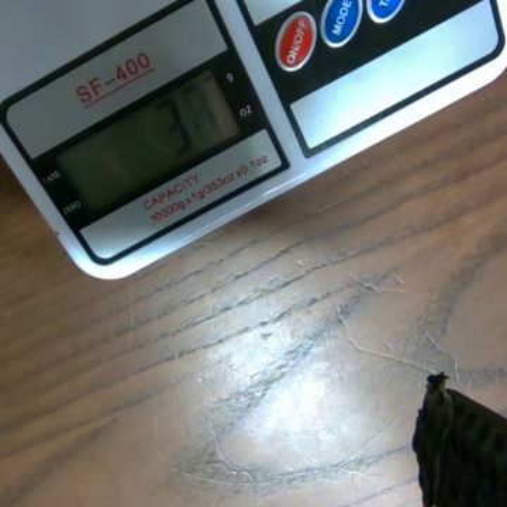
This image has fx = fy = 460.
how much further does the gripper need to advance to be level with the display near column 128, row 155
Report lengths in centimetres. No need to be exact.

Counting only the direction the gripper points, the display near column 128, row 155 is ahead of the jaw tips by 6 centimetres.

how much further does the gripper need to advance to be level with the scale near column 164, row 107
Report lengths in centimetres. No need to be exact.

Counting only the direction the gripper points, the scale near column 164, row 107 is ahead of the jaw tips by 7 centimetres.

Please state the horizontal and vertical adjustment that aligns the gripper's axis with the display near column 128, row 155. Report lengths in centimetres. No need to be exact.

The sideways and vertical offset from the gripper's axis to the display near column 128, row 155 is 2 centimetres left and 4 centimetres up.

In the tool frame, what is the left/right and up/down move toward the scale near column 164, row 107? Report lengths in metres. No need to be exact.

The in-plane displacement from the gripper axis to the scale near column 164, row 107 amounts to 0.01 metres left and 0.05 metres up.

